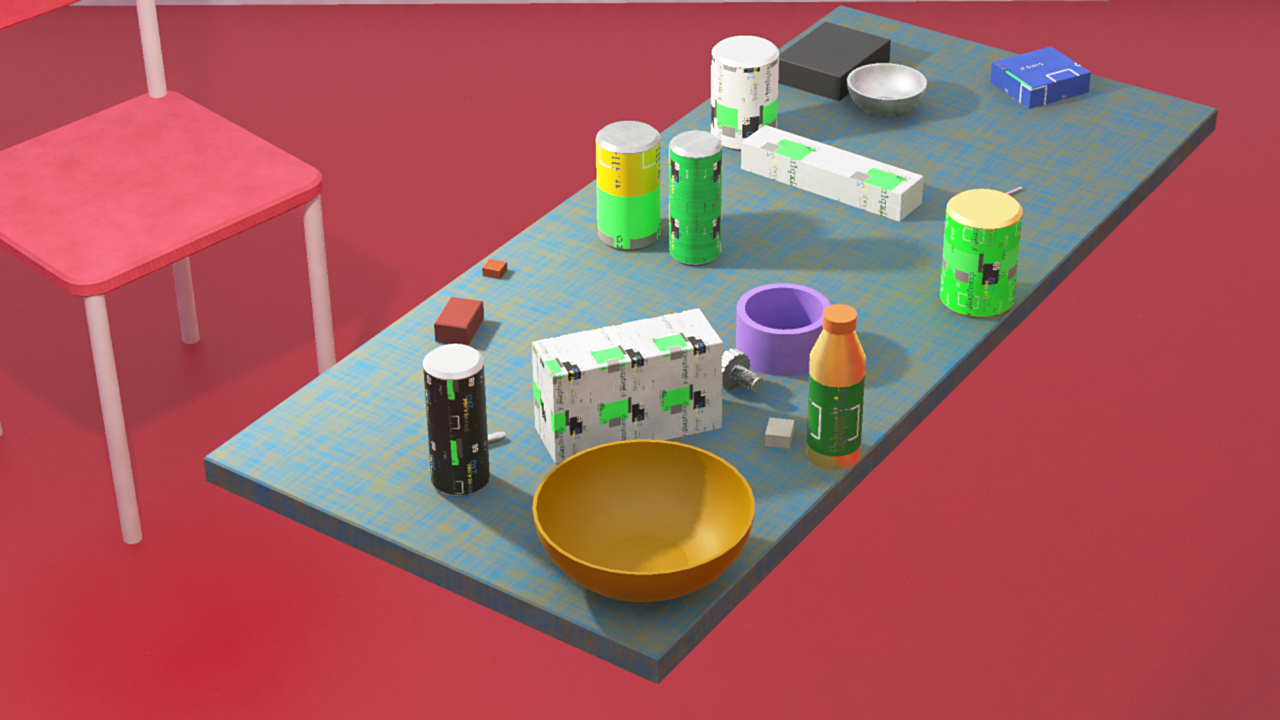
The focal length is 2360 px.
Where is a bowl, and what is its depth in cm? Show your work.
Location: (886, 89)
Endpoints: (849, 90), (924, 90)
Size in the image = 924 - 849 = 75 px
Real size ≈ 8.6 cm
Distance from the camera = focal length · real size / size in the image = 2360 · 8.6 / 75 = 270.6 cm
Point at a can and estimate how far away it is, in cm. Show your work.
Location: (456, 419)
Endpoints: (452, 344), (462, 496)
Size in the image = √((462 - 452)² + (496 - 344)²) = 152 px
Real size ≈ 14.0 cm
Distance from the camera = focal length · real size / size in the image = 2360 · 14.0 / 152 = 217.4 cm
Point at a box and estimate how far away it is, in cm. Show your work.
Location: (628, 383)
Endpoints: (534, 404), (722, 367)
Size in the image = √((722 - 534)² + (404 - 367)²) = 192 px
Real size ≈ 17.5 cm
Distance from the camera = focal length · real size / size in the image = 2360 · 17.5 / 192 = 215.1 cm
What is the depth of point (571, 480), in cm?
205.2
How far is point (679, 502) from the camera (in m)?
2.068
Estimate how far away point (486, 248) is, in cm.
418.6
